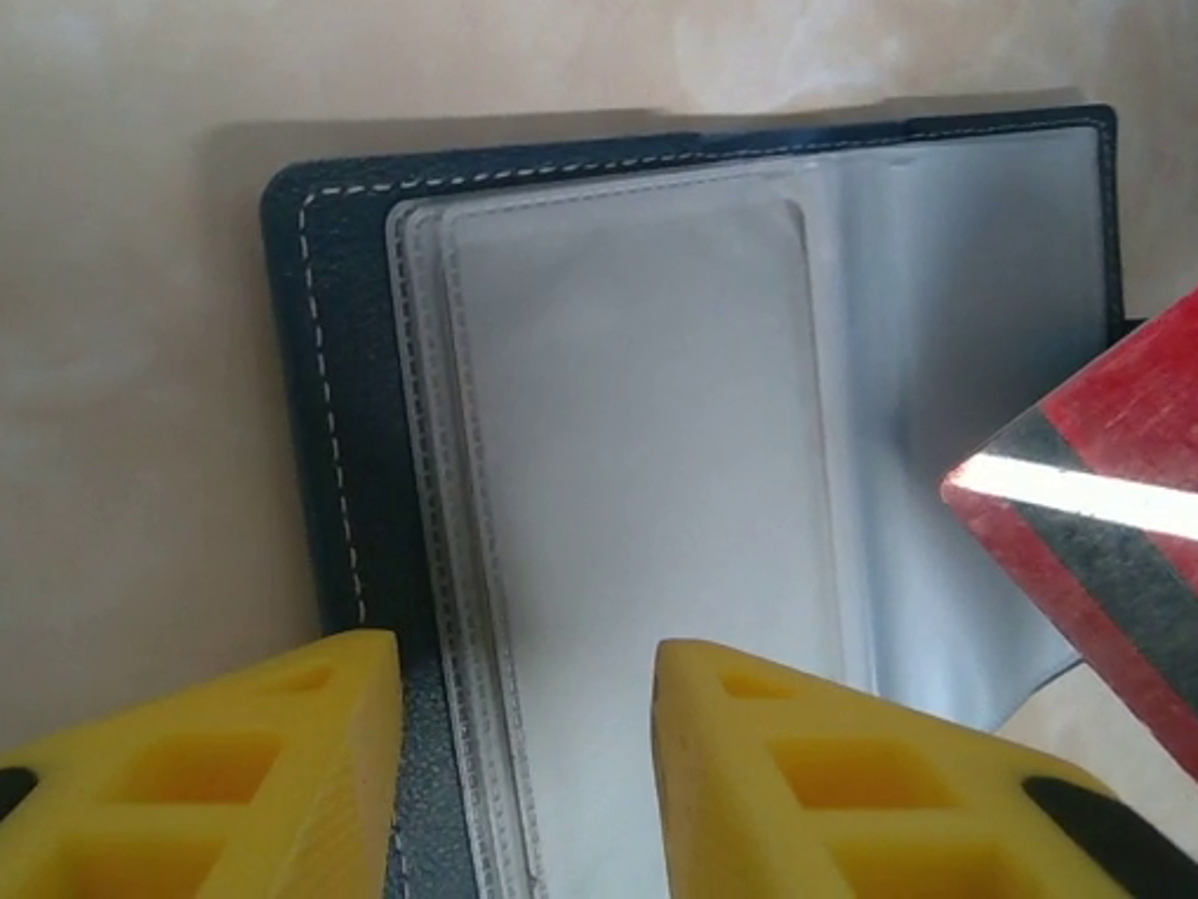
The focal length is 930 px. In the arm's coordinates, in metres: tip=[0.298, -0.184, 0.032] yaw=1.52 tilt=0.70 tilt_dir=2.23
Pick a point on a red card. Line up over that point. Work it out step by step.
Red card: at (1173, 570)
Where the gripper would land: (465, 642)
Error right in the picture ≈ 0.090 m
Error up in the picture ≈ 0.003 m
Picture right, in the arm's axes = (cos(yaw), sin(yaw)) = (cos(1.52), sin(1.52)) = (0.051, 0.999)
Picture up, in the arm's axes = (-sin(yaw), cos(yaw)) = (-0.999, 0.051)
Move = error right · picture right + error up · picture up = 0.090 · (0.051, 0.999) + 0.003 · (-0.999, 0.051) = (0.002, 0.090) m
Target = tip + move = (0.298, -0.184) + (0.002, 0.090) = (0.300, -0.094) m
Distance to move = √(0.002² + 0.090²) = 0.090 m
Lined up to begin with (within 0.02 m)? 0.090 ≥ 0.02, so no
